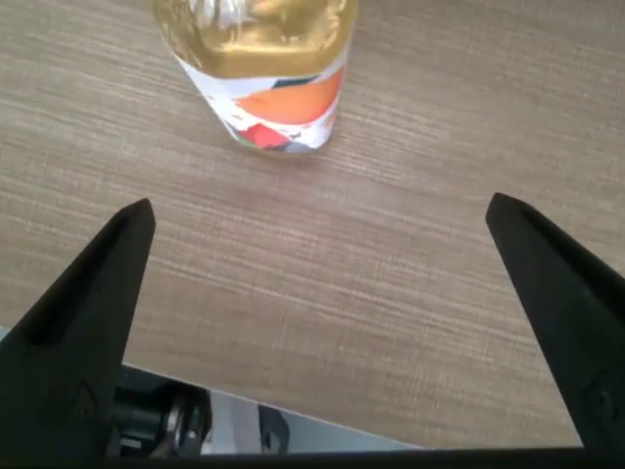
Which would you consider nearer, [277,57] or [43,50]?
[277,57]

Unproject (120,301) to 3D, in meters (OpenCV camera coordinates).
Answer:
(-0.044, 0.015, 0.095)

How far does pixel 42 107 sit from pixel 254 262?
159mm

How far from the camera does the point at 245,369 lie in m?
0.24

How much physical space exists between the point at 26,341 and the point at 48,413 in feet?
0.05

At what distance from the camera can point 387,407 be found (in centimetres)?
24.5

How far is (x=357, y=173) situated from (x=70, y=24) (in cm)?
19.6

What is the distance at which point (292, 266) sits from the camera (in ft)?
0.80

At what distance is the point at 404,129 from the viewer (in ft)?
0.81

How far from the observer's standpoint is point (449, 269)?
247 millimetres

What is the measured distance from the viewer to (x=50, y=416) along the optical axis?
0.06m

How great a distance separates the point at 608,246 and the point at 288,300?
18.8 cm

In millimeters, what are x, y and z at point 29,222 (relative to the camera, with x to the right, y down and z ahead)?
(-169, -7, 241)

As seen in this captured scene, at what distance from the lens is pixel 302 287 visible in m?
0.24

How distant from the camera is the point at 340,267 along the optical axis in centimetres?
24.5

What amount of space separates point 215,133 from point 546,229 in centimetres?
19.2

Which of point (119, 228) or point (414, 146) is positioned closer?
point (119, 228)

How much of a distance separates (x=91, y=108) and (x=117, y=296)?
196 millimetres

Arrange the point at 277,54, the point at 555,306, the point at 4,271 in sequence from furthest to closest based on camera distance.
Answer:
the point at 4,271 → the point at 277,54 → the point at 555,306

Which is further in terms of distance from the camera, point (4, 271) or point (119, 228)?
point (4, 271)

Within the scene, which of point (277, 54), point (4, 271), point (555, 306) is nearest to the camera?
point (555, 306)

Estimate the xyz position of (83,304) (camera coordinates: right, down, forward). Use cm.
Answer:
(-4.4, 1.3, 7.8)

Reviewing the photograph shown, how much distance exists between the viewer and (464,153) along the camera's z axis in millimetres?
249
